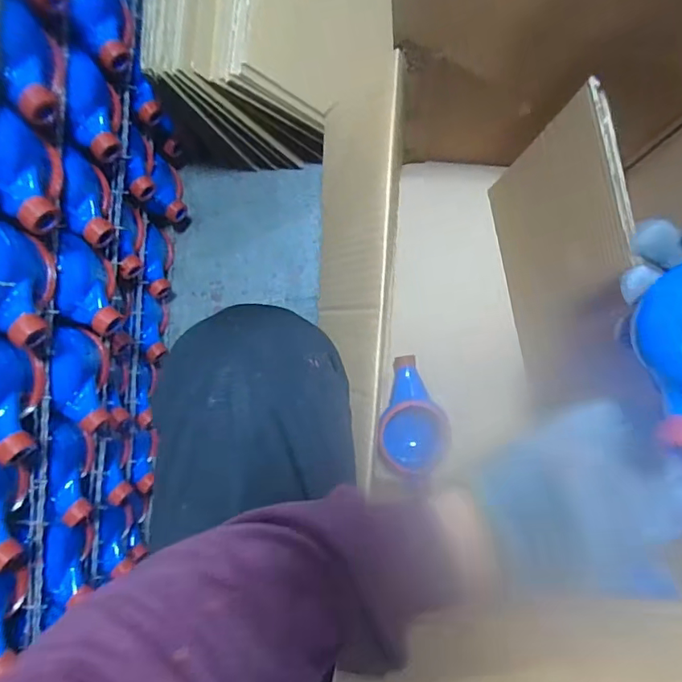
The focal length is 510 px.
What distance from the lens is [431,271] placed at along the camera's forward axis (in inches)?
24.95

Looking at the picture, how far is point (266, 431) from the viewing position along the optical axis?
32.9cm

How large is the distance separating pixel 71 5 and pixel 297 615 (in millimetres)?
484

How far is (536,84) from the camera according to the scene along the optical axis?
431 mm

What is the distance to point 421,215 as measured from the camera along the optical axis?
0.631 meters

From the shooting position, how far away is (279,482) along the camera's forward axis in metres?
0.329

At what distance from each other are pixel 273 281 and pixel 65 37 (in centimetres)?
33.2

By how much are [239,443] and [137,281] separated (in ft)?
1.117

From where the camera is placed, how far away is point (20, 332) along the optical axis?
357 millimetres

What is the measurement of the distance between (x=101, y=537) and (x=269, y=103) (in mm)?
467

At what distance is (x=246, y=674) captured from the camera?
219 mm

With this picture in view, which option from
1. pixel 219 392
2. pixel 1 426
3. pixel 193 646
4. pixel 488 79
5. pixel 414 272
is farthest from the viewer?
pixel 414 272

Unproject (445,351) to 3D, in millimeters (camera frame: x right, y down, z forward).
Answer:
(130, 12, 633)

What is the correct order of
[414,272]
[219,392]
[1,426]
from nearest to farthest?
[219,392], [1,426], [414,272]

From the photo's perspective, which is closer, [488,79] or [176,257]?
[488,79]

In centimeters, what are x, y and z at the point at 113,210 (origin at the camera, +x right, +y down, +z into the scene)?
(-22.4, -12.9, 50.6)

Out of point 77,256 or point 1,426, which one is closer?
point 1,426

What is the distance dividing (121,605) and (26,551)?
25.6cm

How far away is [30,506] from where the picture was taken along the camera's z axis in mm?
425

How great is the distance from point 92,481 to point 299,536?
1.117 feet

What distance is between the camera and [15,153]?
358 millimetres

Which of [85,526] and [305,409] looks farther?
[85,526]

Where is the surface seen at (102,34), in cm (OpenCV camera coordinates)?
(-20.6, -26.6, 44.4)
